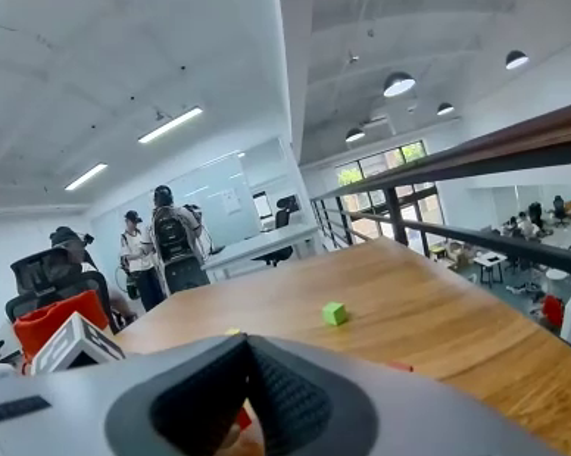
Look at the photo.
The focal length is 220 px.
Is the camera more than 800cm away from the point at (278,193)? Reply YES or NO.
NO
